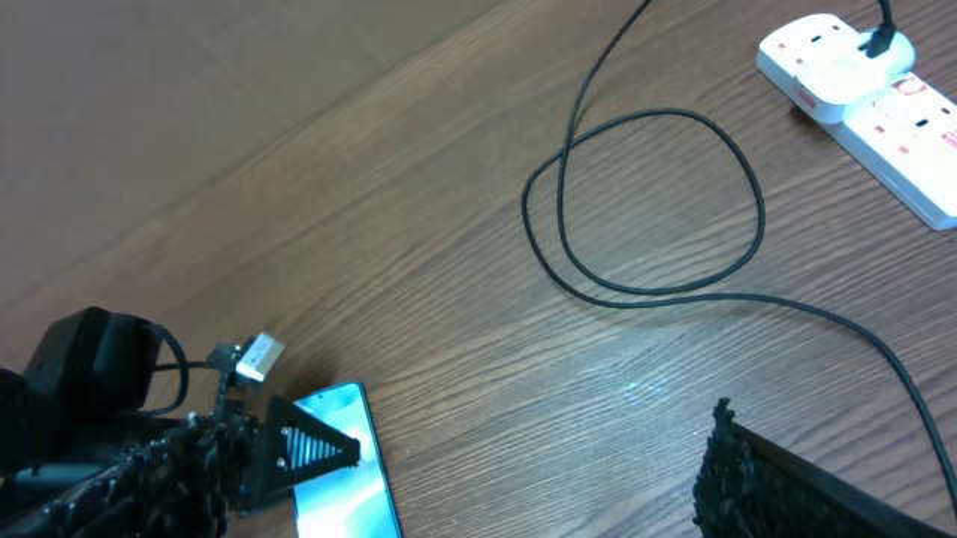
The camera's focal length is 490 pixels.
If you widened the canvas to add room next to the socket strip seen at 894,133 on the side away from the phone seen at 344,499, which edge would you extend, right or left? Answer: right
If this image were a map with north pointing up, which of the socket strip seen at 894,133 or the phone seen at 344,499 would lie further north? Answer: the socket strip
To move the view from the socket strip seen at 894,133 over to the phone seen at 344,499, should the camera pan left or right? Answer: left
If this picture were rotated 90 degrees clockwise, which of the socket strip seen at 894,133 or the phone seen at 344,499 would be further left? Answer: the phone
